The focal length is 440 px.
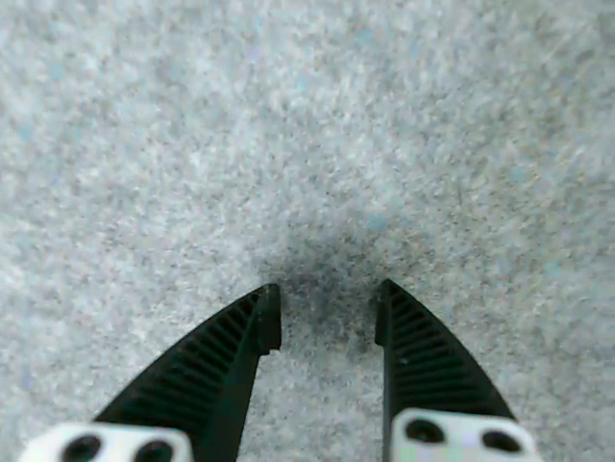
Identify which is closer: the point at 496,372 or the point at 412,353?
the point at 412,353

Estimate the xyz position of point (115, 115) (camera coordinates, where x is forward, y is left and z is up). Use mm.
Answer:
(105, 43, 26)

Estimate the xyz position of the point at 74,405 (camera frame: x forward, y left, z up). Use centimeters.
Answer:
(13.4, 6.8, -5.5)

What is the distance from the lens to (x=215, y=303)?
122 mm

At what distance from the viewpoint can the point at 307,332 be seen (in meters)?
0.125

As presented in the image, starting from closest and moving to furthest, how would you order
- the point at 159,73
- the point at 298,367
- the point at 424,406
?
the point at 424,406 → the point at 159,73 → the point at 298,367

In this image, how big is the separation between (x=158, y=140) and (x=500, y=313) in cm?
10.3

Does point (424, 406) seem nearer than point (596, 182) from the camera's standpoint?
Yes

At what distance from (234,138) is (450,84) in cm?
5.3

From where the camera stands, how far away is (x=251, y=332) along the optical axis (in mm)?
105

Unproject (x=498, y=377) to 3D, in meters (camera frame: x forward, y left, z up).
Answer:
(0.132, -0.061, -0.045)

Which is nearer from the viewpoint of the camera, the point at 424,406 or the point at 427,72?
the point at 424,406

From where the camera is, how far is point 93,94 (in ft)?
0.339

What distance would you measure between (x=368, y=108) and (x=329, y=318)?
58 millimetres

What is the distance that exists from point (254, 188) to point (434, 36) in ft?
0.180

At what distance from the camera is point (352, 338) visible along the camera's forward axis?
0.412 ft

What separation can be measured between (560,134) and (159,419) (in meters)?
0.109

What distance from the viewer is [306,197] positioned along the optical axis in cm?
11.2

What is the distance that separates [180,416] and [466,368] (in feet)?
0.188

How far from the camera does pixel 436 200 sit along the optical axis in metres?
0.112

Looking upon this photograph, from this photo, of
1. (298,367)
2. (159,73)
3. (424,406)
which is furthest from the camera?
(298,367)

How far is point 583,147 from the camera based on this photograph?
0.352 feet

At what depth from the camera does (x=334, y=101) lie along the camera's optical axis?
4.10 inches
